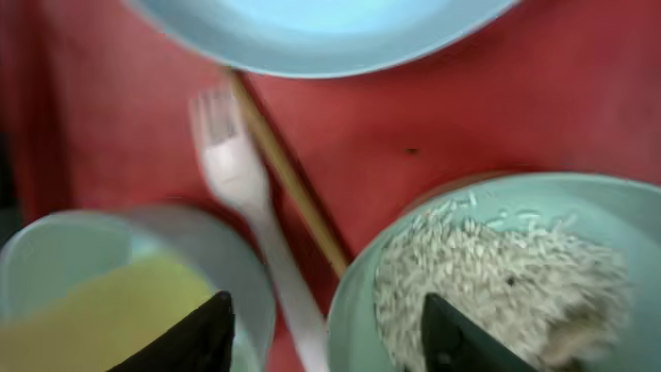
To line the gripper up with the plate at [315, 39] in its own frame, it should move 5 mm to the left and 69 mm up.
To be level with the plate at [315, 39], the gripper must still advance 63 mm.
